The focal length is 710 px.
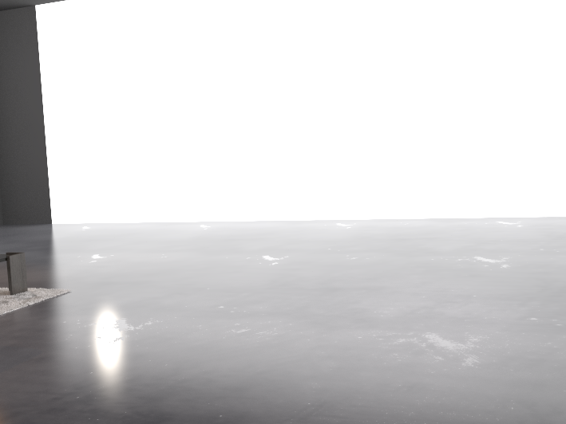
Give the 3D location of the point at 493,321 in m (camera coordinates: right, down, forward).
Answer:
(1.03, 0.53, 3.50)

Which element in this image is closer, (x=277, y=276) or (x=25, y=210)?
(x=277, y=276)

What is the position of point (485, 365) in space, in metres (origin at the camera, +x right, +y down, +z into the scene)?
(0.80, 0.61, 2.86)

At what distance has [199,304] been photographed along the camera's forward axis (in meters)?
4.23

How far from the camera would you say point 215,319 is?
12.6 ft

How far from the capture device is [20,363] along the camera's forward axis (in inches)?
127

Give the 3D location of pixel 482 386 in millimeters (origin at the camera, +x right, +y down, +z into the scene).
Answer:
(728, 636, 2631)

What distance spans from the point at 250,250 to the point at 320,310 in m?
2.39

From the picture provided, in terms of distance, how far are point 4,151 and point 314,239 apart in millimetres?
5430

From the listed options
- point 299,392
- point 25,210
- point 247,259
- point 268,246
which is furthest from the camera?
point 25,210

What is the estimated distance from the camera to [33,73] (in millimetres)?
9580

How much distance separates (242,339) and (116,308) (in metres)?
1.16

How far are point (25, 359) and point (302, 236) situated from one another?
400cm

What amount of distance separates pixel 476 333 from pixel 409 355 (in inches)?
18.0

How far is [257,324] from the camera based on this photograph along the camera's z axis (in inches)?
145

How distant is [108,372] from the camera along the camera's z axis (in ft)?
9.88

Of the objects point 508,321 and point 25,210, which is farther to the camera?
point 25,210

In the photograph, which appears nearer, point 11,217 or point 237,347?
point 237,347

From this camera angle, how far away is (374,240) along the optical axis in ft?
21.2

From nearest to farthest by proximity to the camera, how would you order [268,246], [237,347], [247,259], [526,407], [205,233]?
[526,407] < [237,347] < [247,259] < [268,246] < [205,233]

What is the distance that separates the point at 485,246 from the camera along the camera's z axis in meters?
5.76

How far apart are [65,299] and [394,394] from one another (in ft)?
8.82

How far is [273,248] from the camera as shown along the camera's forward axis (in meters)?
6.30
